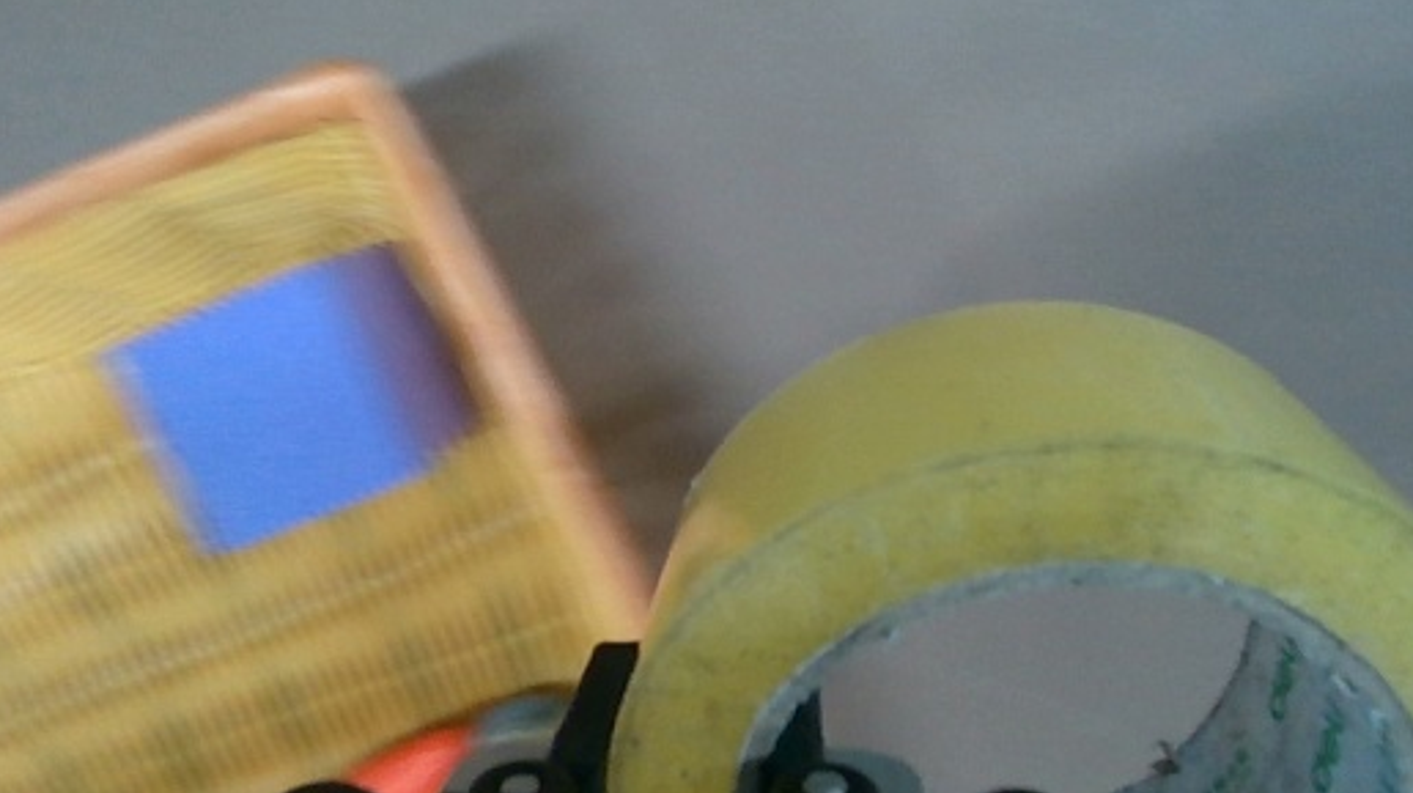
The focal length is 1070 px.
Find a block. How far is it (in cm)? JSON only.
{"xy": [294, 391], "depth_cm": 26.9}
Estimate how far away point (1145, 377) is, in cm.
12.2
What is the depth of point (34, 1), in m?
0.317
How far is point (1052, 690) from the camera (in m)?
0.352
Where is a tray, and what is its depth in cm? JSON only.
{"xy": [45, 610], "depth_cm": 35.0}
